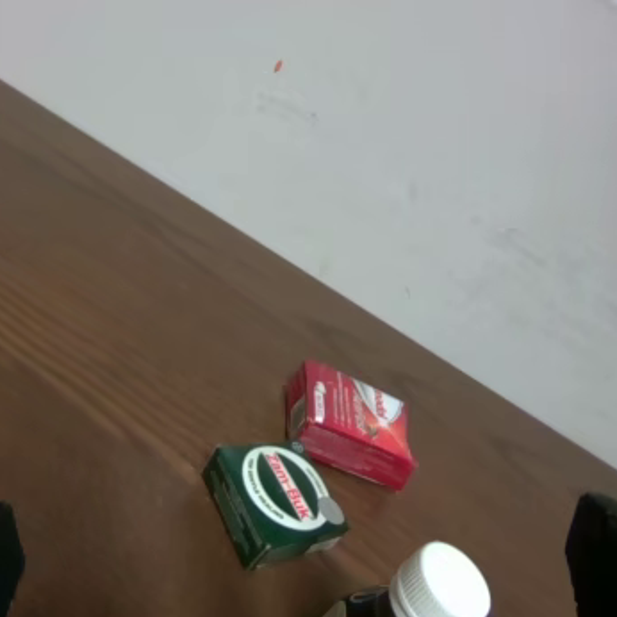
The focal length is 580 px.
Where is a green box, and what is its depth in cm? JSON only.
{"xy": [282, 516], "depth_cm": 30.1}
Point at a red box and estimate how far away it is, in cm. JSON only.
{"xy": [345, 418], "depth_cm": 38.4}
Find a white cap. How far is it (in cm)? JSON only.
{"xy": [441, 594], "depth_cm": 19.2}
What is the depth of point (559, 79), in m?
0.506
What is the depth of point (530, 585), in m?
0.400
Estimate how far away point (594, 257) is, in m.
0.554
